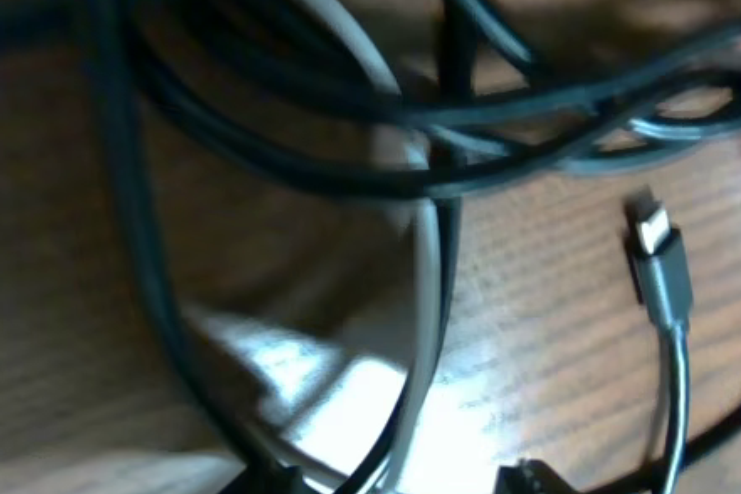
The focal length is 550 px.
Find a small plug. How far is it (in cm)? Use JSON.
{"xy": [656, 254], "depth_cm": 11.8}
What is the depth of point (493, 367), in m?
0.12
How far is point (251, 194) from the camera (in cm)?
8.6
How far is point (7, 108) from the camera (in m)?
0.07
